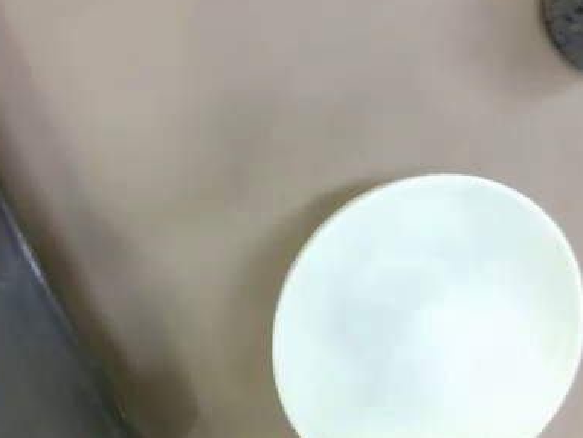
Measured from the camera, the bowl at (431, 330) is 22.4 centimeters away.
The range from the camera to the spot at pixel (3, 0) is 18.5 centimeters.
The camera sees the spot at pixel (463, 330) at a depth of 22.6 centimeters.
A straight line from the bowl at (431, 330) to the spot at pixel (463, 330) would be 1.5 centimeters long.
